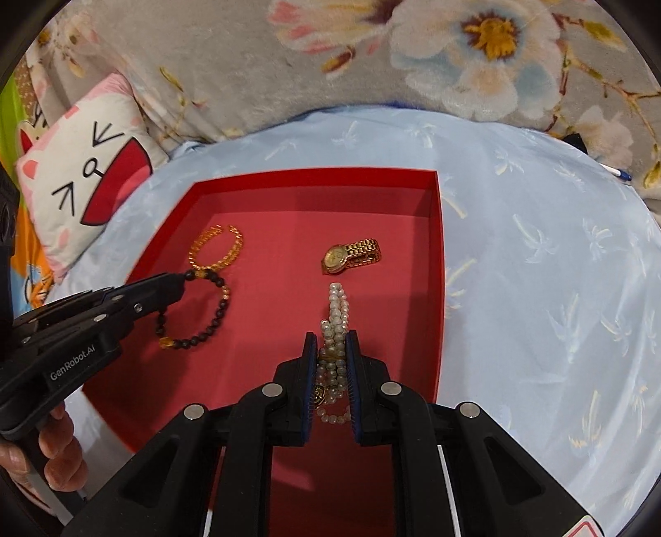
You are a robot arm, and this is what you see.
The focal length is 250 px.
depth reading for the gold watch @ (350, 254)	0.18 metres
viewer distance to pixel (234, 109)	0.34 metres
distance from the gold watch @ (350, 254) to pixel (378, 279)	0.03 metres
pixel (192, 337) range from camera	0.18 metres
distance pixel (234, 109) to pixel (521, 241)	0.44 metres
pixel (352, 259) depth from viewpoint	0.19 metres
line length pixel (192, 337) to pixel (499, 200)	0.28 metres
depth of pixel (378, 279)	0.18 metres
